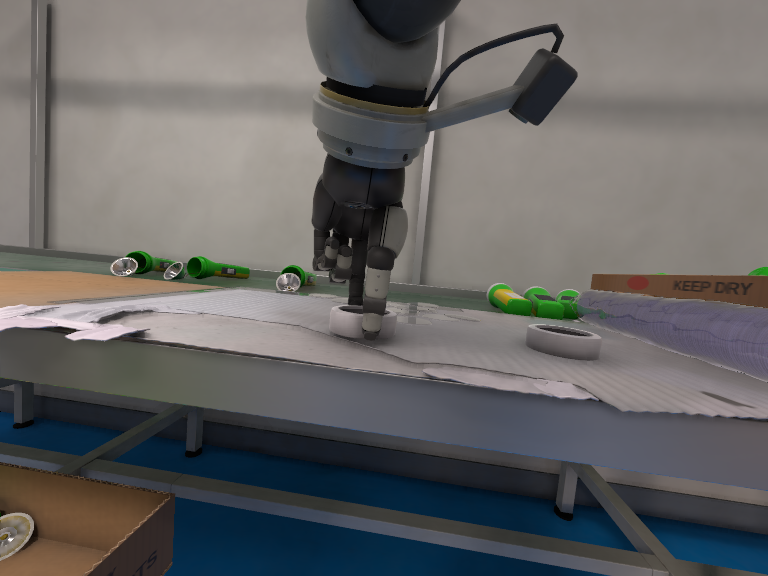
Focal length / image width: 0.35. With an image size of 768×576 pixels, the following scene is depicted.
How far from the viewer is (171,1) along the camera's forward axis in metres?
1.178

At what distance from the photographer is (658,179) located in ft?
3.383

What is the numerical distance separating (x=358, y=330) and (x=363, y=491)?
1129 mm

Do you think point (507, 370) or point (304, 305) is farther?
point (304, 305)

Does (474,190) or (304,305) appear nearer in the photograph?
(304,305)

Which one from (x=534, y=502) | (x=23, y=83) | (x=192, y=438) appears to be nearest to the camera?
(x=534, y=502)

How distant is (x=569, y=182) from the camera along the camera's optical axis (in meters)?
1.062

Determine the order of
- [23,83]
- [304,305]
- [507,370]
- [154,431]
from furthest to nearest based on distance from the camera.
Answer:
1. [23,83]
2. [154,431]
3. [304,305]
4. [507,370]

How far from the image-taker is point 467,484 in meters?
1.154

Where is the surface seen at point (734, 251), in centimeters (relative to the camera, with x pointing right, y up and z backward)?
(119.8, 12.5, -101.9)

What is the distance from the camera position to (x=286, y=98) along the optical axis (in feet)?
3.780

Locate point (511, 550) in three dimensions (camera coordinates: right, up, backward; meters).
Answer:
(0.280, -0.576, -0.654)

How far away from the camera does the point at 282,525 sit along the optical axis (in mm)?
914

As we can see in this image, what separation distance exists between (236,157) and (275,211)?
0.876 ft

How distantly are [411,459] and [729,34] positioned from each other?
6.033 ft

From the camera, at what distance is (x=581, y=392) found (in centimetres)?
14.6

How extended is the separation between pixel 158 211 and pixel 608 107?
5.750 feet

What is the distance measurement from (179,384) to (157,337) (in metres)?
0.032

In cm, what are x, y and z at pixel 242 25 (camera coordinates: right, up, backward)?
(-54.8, 101.6, -115.4)

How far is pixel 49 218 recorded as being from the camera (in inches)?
50.85

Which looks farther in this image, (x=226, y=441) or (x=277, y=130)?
(x=226, y=441)

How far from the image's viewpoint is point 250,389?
0.177 m

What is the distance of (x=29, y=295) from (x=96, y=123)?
4.823 ft
